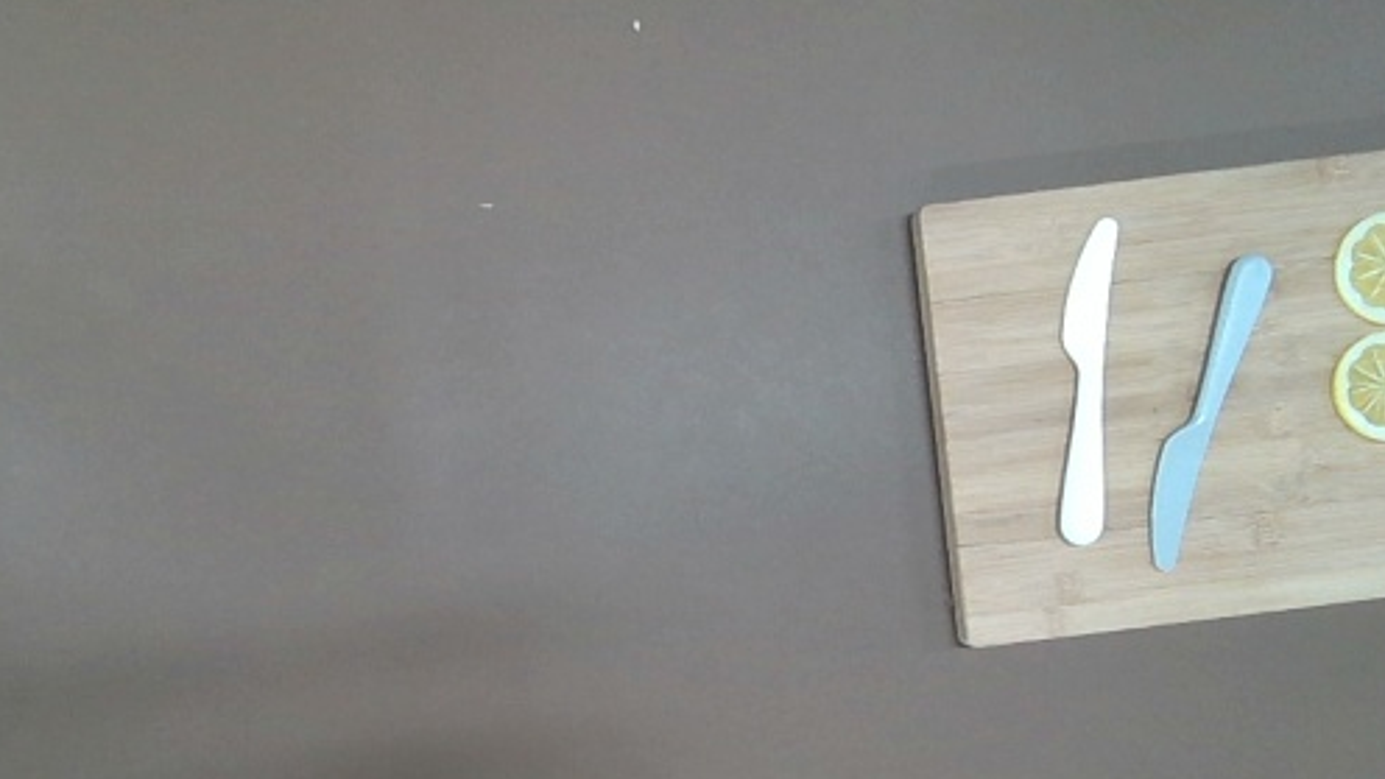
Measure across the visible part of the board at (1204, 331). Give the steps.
Physical size: about 23.7 cm
Opposite edges: (1186, 173), (1237, 612)
Apparent size = sqrt((1237 - 1186)^2 + (612 - 173)^2) = 442 px
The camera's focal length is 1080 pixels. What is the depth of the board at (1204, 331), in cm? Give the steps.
Distance = focal length * physical size / apparent size = 1080 * 23.7 / 442 = 57.9 cm
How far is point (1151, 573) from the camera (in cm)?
58.0
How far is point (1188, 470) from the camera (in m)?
0.577
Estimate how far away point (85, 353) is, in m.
0.586
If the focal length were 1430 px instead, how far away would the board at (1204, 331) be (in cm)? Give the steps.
Distance = focal length * physical size / apparent size = 1430 * 23.7 / 442 = 76.7 cm
